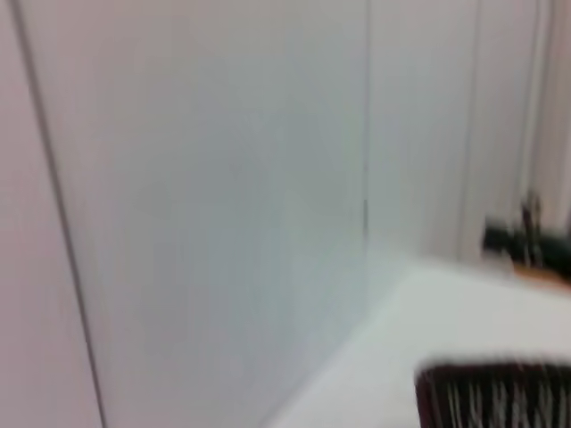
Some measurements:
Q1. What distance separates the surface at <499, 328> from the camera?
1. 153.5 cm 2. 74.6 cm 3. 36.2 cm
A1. 2

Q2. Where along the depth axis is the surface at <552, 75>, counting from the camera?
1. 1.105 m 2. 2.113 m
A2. 1

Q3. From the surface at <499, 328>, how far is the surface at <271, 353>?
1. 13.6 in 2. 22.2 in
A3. 1

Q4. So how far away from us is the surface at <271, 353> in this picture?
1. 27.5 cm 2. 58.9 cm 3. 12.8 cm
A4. 2

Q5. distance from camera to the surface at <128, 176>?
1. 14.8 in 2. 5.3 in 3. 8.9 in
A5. 1

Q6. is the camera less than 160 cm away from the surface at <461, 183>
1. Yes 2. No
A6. 1

